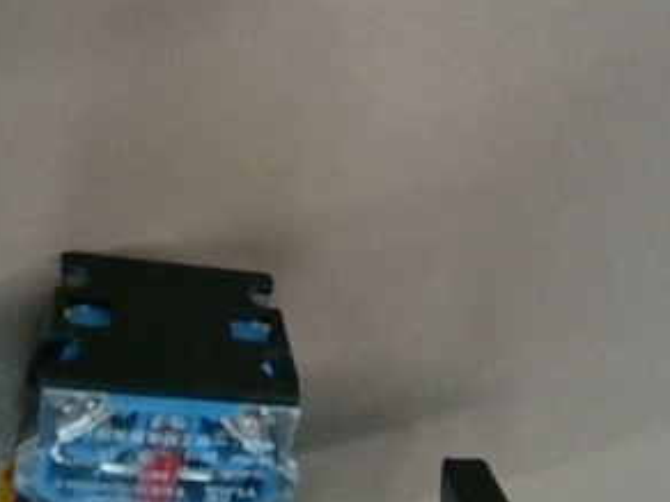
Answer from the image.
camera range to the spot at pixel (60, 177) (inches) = 4.8
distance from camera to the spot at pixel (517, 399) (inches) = 6.5
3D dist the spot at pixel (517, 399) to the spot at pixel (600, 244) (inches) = 1.3
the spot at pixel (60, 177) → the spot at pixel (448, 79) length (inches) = 2.2
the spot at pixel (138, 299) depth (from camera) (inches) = 4.9
